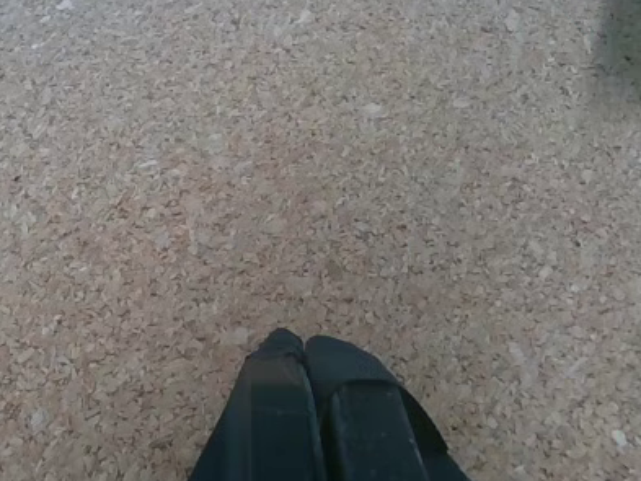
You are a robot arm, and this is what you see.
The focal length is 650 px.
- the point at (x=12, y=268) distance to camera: 4.5 inches
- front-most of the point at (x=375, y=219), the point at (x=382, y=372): the point at (x=382, y=372)
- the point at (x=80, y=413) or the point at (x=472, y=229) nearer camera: the point at (x=80, y=413)
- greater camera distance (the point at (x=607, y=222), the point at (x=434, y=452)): the point at (x=607, y=222)
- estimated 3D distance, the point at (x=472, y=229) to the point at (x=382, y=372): 1.8 inches
